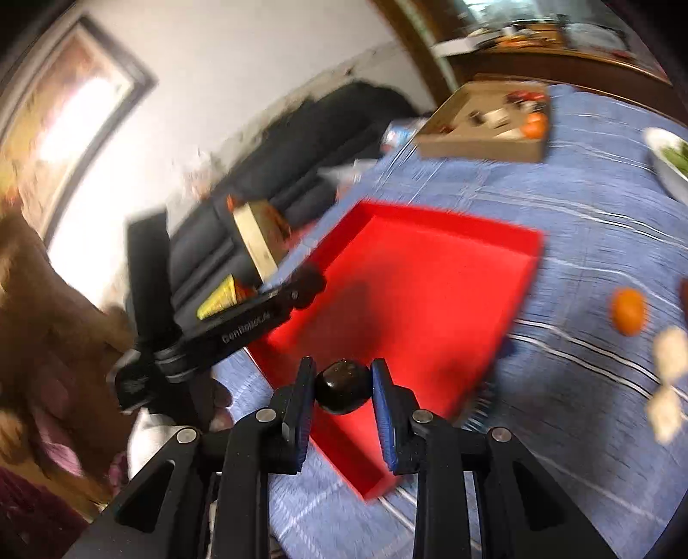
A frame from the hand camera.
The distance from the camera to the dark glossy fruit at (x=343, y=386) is 0.109 meters.
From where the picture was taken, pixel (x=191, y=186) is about 1.066 meters away.
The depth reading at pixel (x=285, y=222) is 1.028 meters.
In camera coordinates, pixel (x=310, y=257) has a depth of 0.314 meters.
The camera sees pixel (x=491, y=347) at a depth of 0.143 meters.
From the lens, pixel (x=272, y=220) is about 1.001 meters away.
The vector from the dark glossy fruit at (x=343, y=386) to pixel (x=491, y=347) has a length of 0.099 meters.
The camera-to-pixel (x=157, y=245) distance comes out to 0.122 meters.
